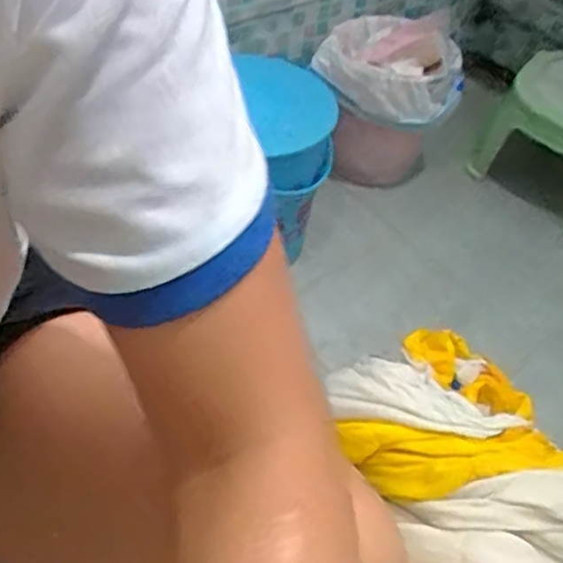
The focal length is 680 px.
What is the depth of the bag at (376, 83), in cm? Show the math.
Opposite edges: (310, 65), (461, 65)
True span ≈ 25.8 cm
Span in the image = 461 - 310 = 151 px
Distance from the camera = focal length · true span / span in the image = 680 · 25.8 / 151 = 116.2 cm
